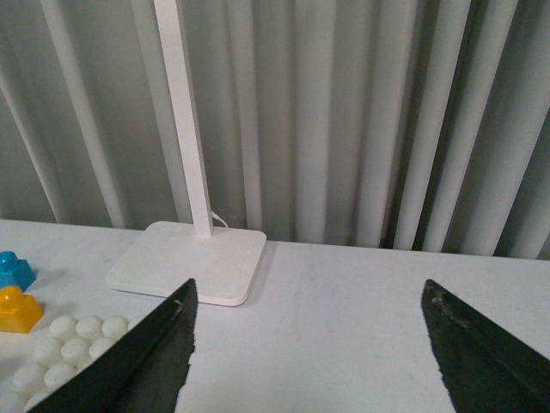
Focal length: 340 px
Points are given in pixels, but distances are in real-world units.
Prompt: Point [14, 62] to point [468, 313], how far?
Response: 28.4 in

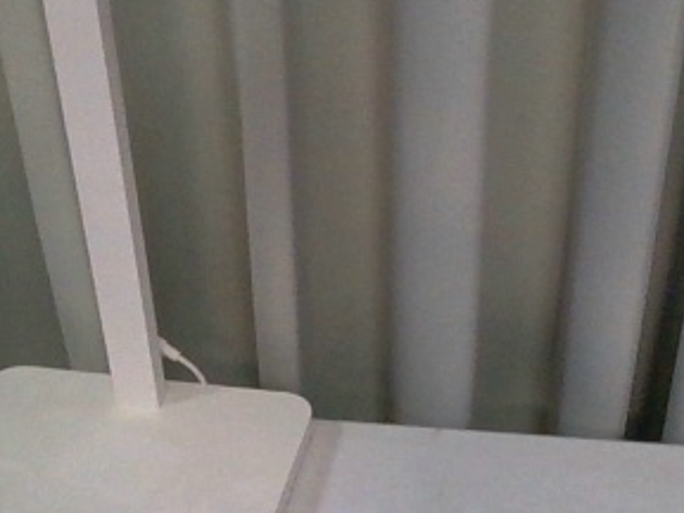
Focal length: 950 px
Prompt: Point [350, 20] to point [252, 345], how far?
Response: 9.0 in

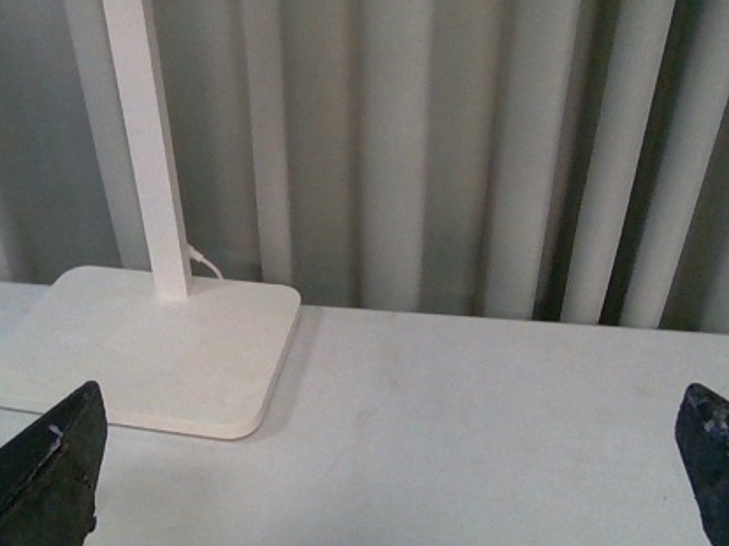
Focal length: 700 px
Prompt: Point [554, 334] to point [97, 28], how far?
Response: 17.1 in

